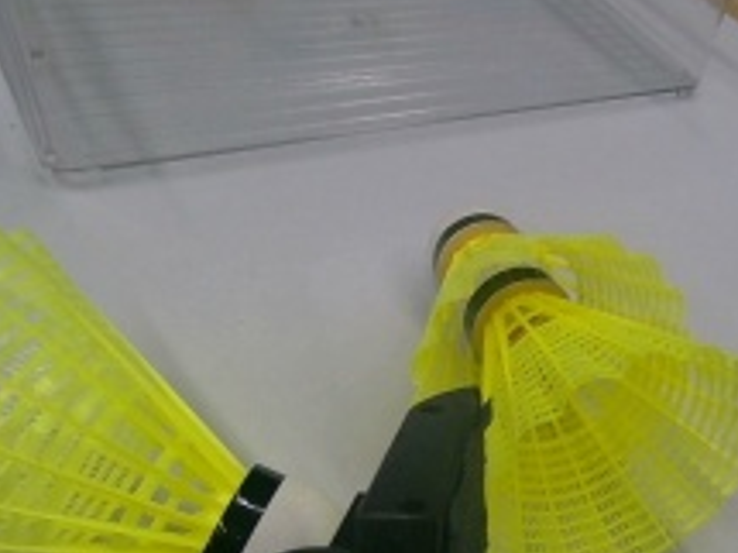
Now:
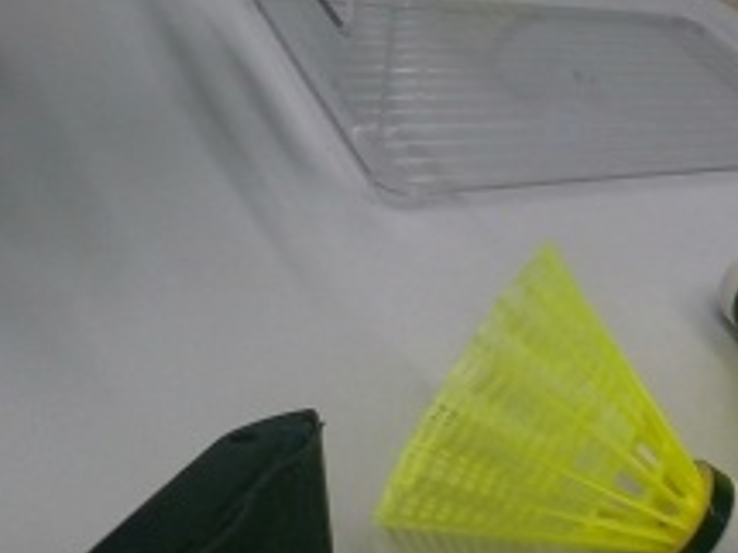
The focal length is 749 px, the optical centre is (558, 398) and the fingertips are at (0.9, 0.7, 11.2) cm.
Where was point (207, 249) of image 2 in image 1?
out of view
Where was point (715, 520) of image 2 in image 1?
[228, 536]
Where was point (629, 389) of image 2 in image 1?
[112, 382]
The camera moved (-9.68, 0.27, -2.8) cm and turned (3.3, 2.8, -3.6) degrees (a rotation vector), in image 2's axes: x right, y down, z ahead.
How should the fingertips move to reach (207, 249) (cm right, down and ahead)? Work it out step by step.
In image 1: out of view, so can't triangulate
Depth by eye ≈ 20.4 cm
Right of the camera = (x - centre x) * depth / focal length = (207 - 558) * 20.4 / 749 = -9.6 cm
Down from the camera = (y - centre y) * depth / focal length = (249 - 398) * 20.4 / 749 = -4.1 cm
From the fingertips = (right, down, depth) - fingertips = (-9.6, -4.1, 20.4) - (0.9, 0.7, 11.2) = (-10.5, -4.8, 9.2) cm
If I closed now, would that point be between the fingertips? no
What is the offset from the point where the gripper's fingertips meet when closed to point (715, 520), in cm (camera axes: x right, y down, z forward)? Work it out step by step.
In image 1: (228, 536)
Lens distortion: small
With the camera's turn undone = (228, 536) rotated by (-3.3, -2.8, 3.6) degrees = (169, 562)
Parallax in x = 169 - 715 = -546 px
Pixels from centre = 169 - 558 = -389 px
Depth = (focal length * move right - pixels from centre * move ahead) / parallax = (749 * (-9.68) - (-389) * (-2.8)) / (-546) = (-7250.32 - 1089.2) / (-546) = -8339.52 / (-546) = 15.3 cm
Right of the camera = (x - centre x) * depth / focal length = (715 - 558) * 15.3 / 749 = 3.2 cm
Down from the camera = (y - centre y) * depth / focal length = (520 - 398) * 15.3 / 749 = 2.5 cm
From the fingertips = (right, down, depth) - fingertips = (3.2, 2.5, 15.3) - (0.9, 0.7, 11.2) = (2.3, 1.8, 4.1) cm
If I closed now, would that point be between the fingertips? no
